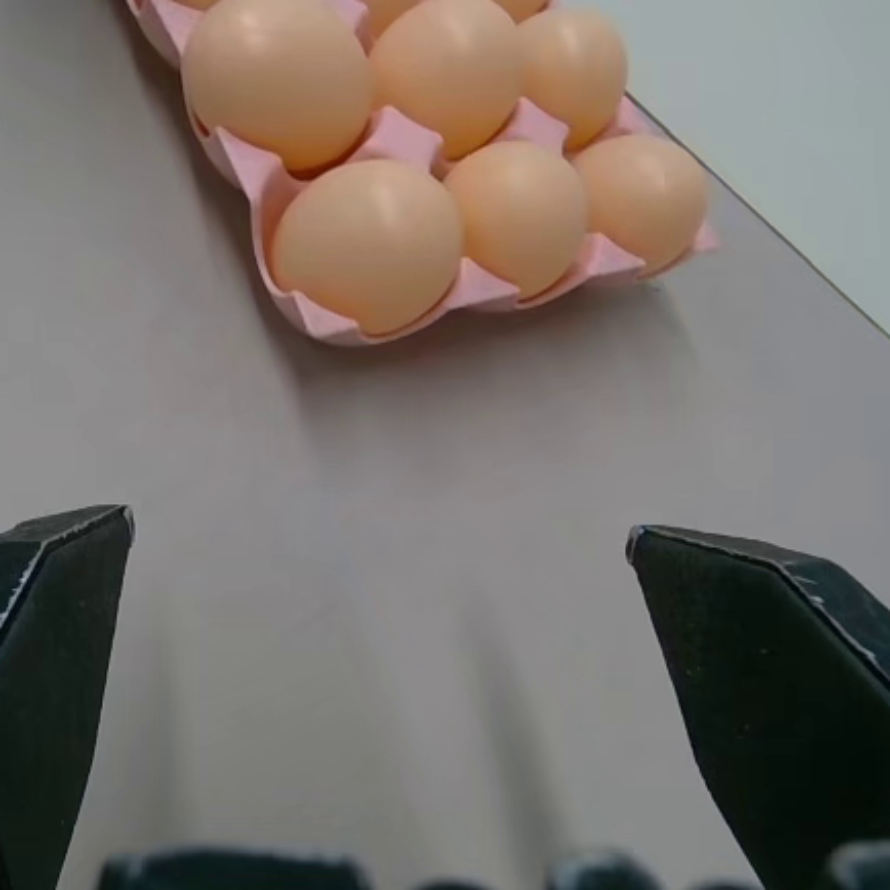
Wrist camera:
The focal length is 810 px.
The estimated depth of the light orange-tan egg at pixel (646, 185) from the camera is 21.3 cm.
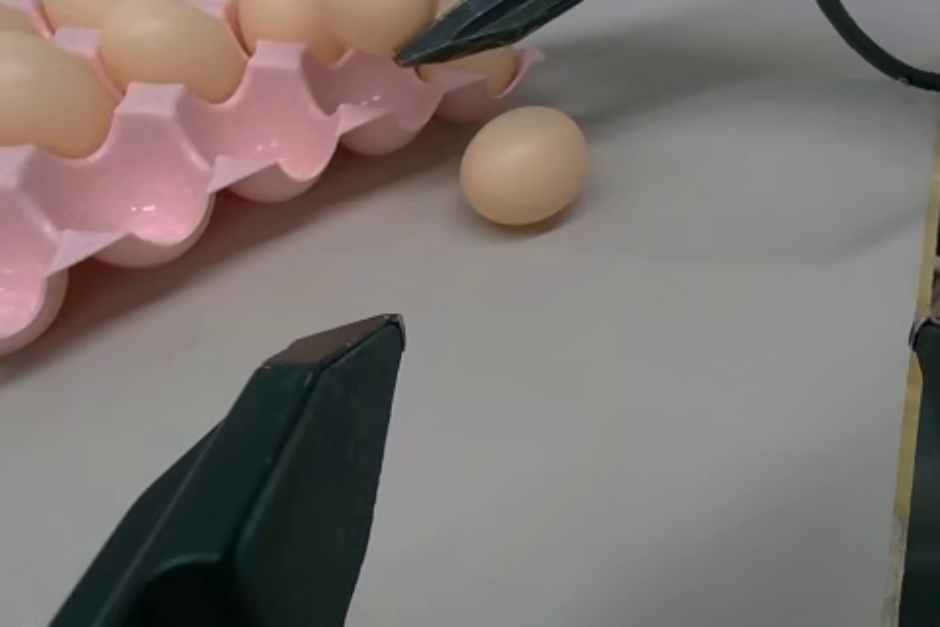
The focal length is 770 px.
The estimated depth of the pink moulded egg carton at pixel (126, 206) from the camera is 23.1 cm.
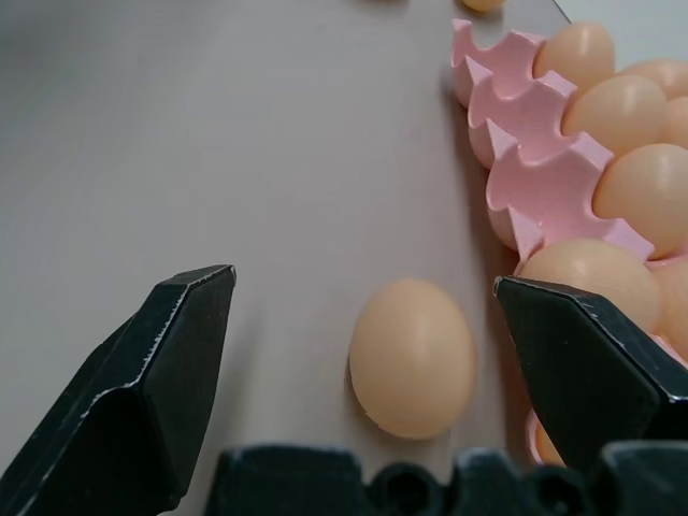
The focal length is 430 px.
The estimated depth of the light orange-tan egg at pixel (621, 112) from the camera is 19.2 cm.
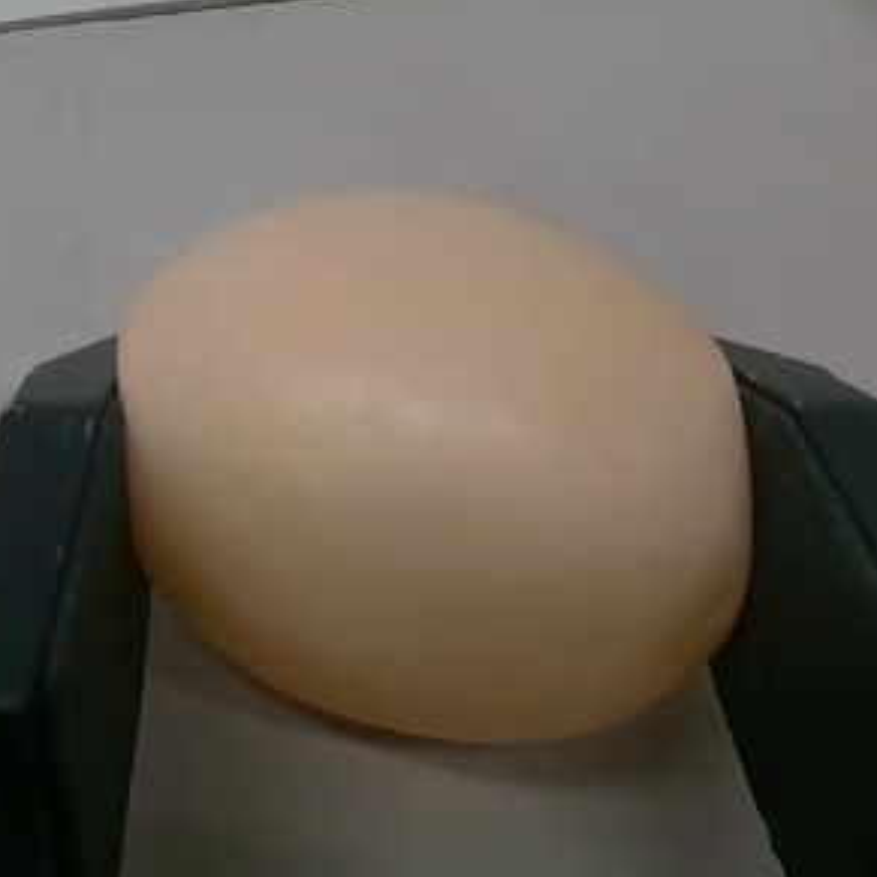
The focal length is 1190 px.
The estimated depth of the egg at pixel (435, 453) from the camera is 7.5 cm.
